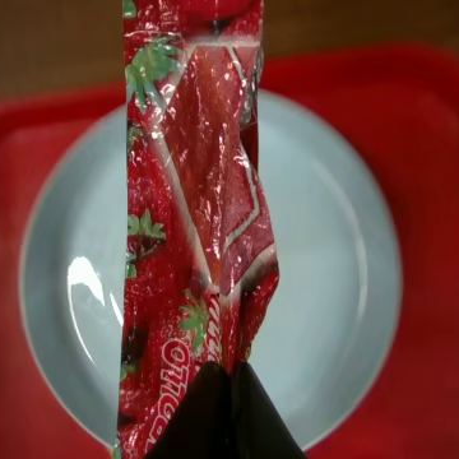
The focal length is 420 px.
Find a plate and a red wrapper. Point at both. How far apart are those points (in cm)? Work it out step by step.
Plate: at (321, 346), depth ≈ 19.4 cm
Red wrapper: at (202, 263), depth ≈ 9.9 cm
Gap across the image ≈ 6.9 cm
Depth gap = 19.4 - 9.9 = 9.5 cm
Total distance = sqrt(gap across the image^2 + depth gap^2) = sqrt(6.9^2 + 9.5^2) = 11.7 cm
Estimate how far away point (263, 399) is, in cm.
7.2
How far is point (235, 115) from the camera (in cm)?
9.8
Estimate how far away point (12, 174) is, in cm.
24.3
